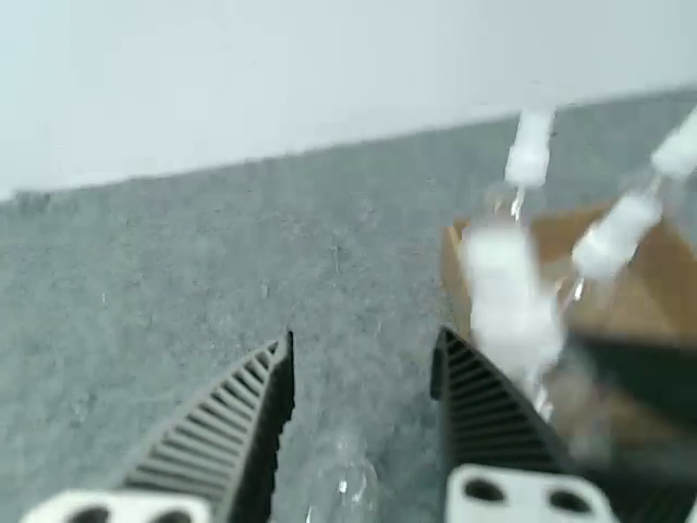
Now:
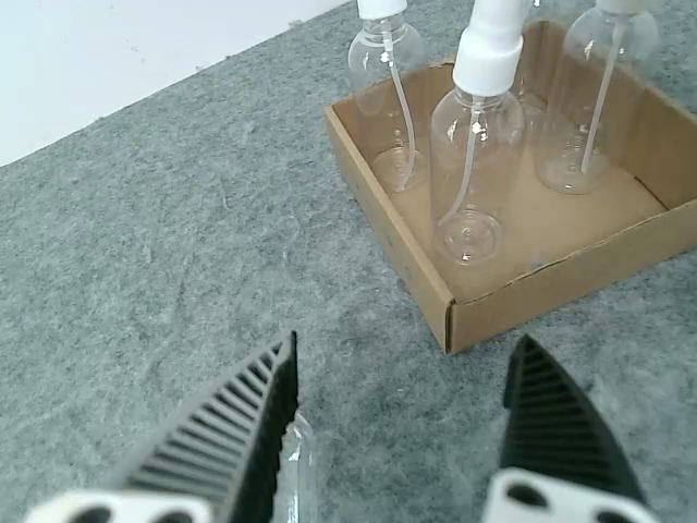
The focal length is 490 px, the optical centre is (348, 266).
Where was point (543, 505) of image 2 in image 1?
on the gripper
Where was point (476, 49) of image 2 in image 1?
[599, 245]
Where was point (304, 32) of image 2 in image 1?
[434, 140]
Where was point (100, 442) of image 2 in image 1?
hidden
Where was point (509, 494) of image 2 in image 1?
on the gripper
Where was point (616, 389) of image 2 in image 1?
out of view
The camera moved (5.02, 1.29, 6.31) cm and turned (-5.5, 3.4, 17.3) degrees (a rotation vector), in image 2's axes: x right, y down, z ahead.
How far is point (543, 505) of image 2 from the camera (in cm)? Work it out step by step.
Match in image 1: it moves with the camera, so can't triangulate
Depth ≈ 7.3 cm
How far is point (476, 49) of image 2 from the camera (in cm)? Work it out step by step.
Match in image 1: (599, 245)
Lens distortion: small
Corrected for the turn = (599, 245) rotated by (5.5, -3.4, -17.3) degrees = (543, 131)
Disparity in y = 131 − 49 = 82 px
Pixels from centre = 131 − 266 = -135 px
Depth = (focal length × move down − pixels from centre × move ahead) / disparity = (490 × 1.29 − (-135) × 6.31) / 82 = (632.1 − (-851.85)) / 82 = 1483.95 / 82 = 18.1 cm
